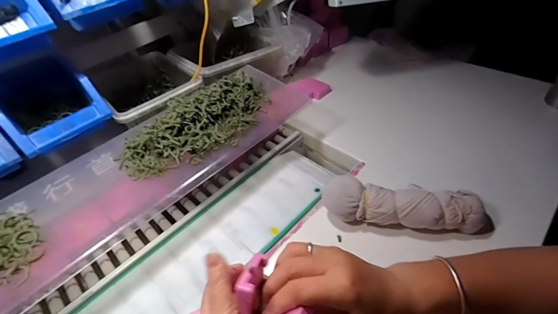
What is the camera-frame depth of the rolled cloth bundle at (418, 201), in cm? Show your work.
Edges: (321, 196), (486, 213)
Physical size across the view: about 23.2 cm
Size in pixels = sqrt((486 - 321)^2 + (213 - 196)^2) = 166 px
Focal length: about 290 px
Depth = focal length * physical size / size in pixels = 290 * 23.2 / 166 = 40.5 cm
